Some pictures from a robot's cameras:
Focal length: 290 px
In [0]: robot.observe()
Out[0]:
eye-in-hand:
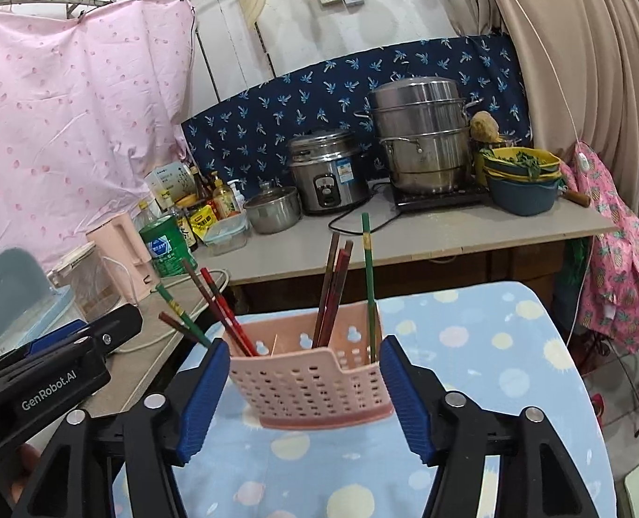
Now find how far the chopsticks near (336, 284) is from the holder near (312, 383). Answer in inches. 4.3
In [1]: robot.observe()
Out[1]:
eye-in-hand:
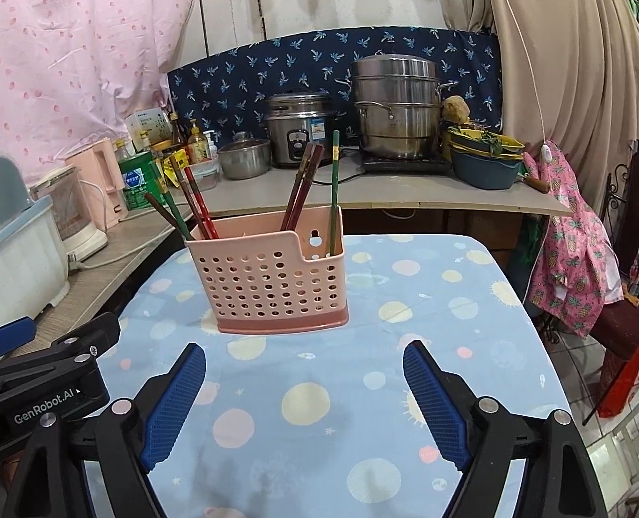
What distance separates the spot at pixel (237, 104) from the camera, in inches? 43.2
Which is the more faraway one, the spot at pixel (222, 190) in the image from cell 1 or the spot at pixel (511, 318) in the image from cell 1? spot at pixel (222, 190) in the image from cell 1
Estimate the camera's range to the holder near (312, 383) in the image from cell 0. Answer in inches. 11.3
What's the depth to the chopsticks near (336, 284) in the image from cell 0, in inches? 11.6
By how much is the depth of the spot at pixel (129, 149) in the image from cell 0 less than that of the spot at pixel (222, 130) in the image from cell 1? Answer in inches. 12.9
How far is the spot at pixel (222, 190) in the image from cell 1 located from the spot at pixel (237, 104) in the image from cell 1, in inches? 20.8
